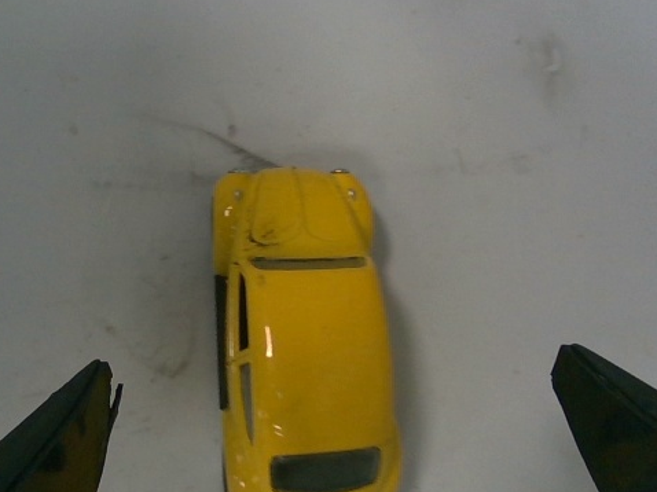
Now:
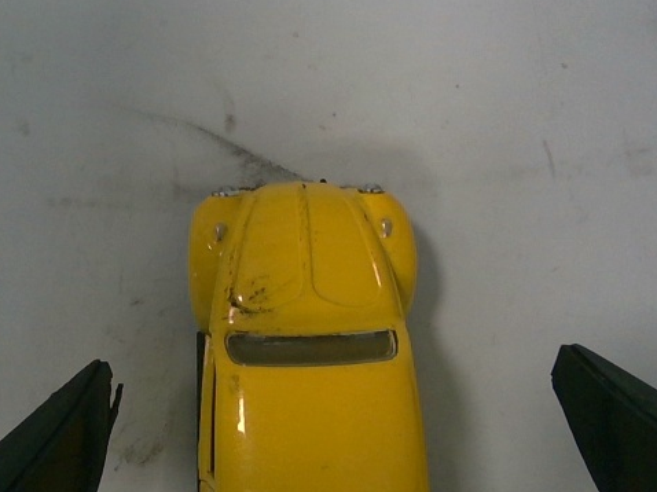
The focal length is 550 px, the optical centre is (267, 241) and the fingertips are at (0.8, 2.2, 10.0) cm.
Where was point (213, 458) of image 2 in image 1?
[246, 336]
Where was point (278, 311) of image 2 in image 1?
[283, 244]
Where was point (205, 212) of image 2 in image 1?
[225, 183]
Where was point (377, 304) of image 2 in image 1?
[349, 241]
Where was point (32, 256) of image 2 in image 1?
[82, 224]
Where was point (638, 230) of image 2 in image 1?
[522, 210]
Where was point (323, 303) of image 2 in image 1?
[313, 239]
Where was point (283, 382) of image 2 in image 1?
[292, 285]
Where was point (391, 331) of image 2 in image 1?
[360, 257]
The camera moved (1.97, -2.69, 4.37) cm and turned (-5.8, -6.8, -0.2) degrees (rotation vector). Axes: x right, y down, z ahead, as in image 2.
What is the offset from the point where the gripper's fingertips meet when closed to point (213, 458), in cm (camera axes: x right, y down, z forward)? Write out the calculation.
Match in image 1: (246, 336)
Lens distortion: small
Corrected for the turn = (246, 336) rotated by (5.8, 6.8, 0.2) degrees = (311, 280)
Disparity in y = 280 - 458 = -178 px
Pixels from centre = 280 - 241 = 39 px
Depth = (focal length × move down - pixels from centre × move ahead) / disparity = (550 × (-2.69) - 39 × 4.37) / (-178) = (-1479.5 - 170.43) / (-178) = -1649.93 / (-178) = 9.3 cm
Right of the camera = (x - centre x) × depth / focal length = (213 - 267) × 9.3 / 550 = -0.9 cm
Down from the camera = (y - centre y) × depth / focal length = (458 - 241) × 9.3 / 550 = 3.7 cm
Offset = (right, down, depth) - fingertips = (-0.9, 3.7, 9.3) - (0.8, 2.2, 10.0) = (-1.7, 1.5, -0.7) cm
Would closing now pinch that exact spot? yes
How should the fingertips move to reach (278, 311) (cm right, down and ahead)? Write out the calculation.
Match in image 1: (283, 244)
Lens distortion: small
Corrected for the turn = (283, 244) rotated by (5.8, 6.8, 0.2) degrees = (349, 188)
Disparity in y = 188 - 311 = -123 px
Pixels from centre = 188 - 241 = -53 px
Depth = (focal length × move down - pixels from centre × move ahead) / disparity = (550 × (-2.69) - (-53) × 4.37) / (-123) = (-1479.5 - (-231.61)) / (-123) = -1247.89 / (-123) = 10.1 cm
Right of the camera = (x - centre x) × depth / focal length = (278 - 267) × 10.1 / 550 = 0.2 cm
Down from the camera = (y - centre y) × depth / focal length = (311 - 241) × 10.1 / 550 = 1.3 cm
Offset = (right, down, depth) - fingertips = (0.2, 1.3, 10.1) - (0.8, 2.2, 10.0) = (-0.6, -0.9, 0.1) cm
Would closing now pinch that exact spot? maybe
